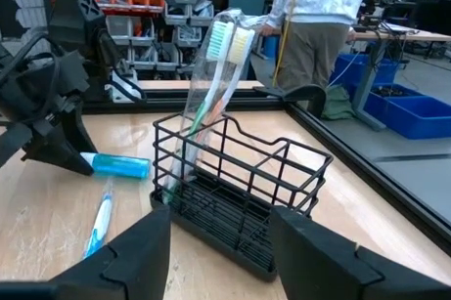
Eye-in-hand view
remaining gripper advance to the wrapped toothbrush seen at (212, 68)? approx. 7.0 inches
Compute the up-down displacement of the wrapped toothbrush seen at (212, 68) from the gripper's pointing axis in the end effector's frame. up: 1.5 inches
